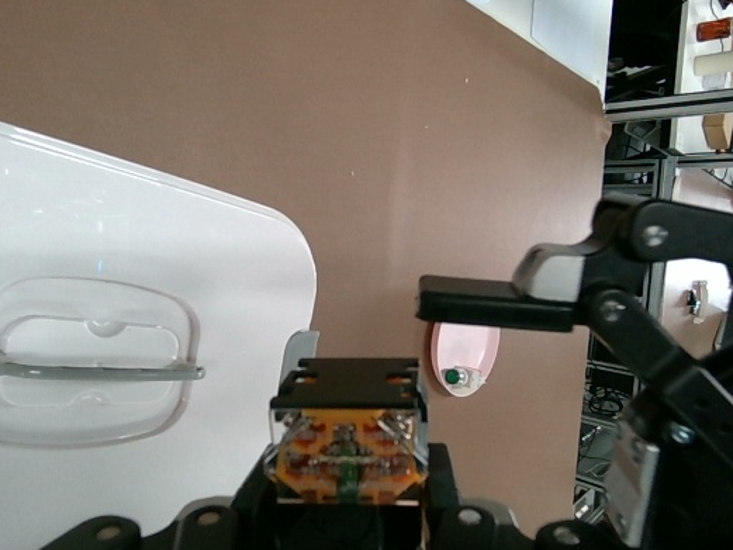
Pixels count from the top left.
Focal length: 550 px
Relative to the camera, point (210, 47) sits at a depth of 51.7 cm.
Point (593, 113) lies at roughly 118.2 cm from the camera.
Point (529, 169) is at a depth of 99.4 cm.
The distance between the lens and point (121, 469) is 33.6 cm.
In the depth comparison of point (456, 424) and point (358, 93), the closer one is point (358, 93).
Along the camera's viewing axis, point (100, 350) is 32.0 cm out.
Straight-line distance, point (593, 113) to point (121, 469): 116.7 cm.
